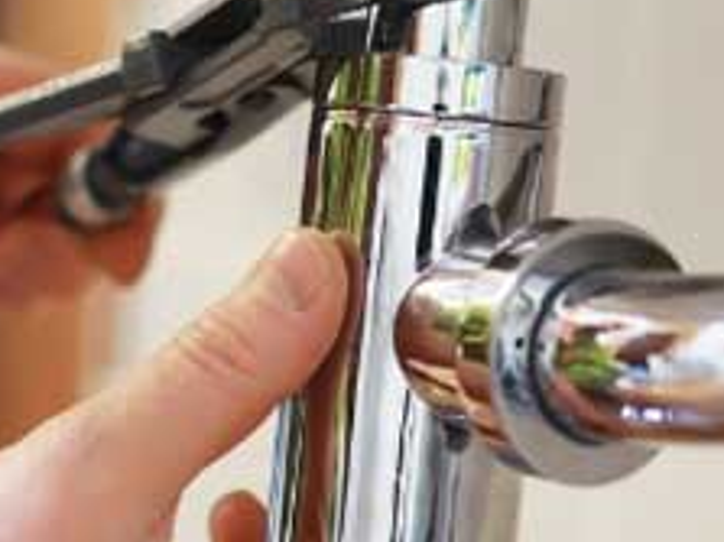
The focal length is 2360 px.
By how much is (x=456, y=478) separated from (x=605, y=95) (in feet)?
0.99

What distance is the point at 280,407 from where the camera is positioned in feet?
1.17

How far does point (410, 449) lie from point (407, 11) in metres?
0.06

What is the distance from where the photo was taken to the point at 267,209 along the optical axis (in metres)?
0.83

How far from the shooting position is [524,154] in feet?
1.12

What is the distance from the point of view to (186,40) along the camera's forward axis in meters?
0.37

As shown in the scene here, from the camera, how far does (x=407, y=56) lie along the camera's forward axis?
0.34 m

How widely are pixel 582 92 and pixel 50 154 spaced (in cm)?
14

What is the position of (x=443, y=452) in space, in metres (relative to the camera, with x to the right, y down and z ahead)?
(0.01, 0.03, 0.34)

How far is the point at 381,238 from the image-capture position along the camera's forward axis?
339mm

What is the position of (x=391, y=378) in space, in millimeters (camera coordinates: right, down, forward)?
(4, 15, 337)

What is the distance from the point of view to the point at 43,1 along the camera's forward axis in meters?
1.26

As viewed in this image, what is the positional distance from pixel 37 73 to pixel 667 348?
12.6 inches

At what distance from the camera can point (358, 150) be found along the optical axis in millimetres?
346

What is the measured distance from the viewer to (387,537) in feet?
1.11

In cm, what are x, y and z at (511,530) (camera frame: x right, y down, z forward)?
(2, 4, 35)

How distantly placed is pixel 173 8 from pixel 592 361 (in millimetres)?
689
